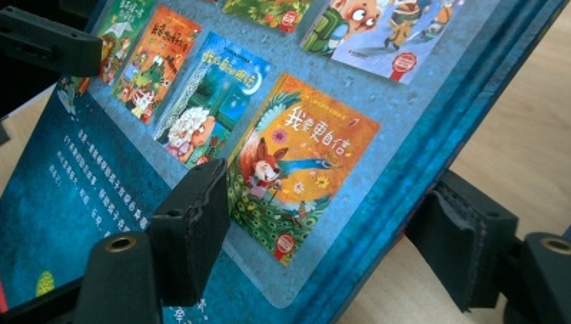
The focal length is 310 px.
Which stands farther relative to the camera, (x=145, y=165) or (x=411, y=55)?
(x=145, y=165)

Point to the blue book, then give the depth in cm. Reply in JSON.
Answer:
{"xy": [239, 132], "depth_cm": 10.3}

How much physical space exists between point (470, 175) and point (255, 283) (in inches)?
7.38

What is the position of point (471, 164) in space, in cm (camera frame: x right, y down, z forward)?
(13.3, 0.2, 21.9)

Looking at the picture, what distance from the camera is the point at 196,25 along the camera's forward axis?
13.3cm

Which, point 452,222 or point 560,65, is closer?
point 452,222

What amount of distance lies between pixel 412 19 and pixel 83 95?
7.08 inches

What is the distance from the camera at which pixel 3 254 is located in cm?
19.7

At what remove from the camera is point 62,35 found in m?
0.150

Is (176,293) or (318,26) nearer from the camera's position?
(176,293)

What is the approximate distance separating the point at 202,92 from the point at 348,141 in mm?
65

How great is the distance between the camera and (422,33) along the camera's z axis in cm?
7.7

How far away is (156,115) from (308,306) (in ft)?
0.354

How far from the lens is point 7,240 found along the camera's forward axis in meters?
0.197

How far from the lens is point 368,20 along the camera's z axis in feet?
0.282

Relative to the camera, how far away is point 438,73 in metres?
0.074

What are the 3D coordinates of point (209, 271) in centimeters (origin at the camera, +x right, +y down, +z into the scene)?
(-1.9, 2.8, 8.0)

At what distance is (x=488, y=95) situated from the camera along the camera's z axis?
67 millimetres
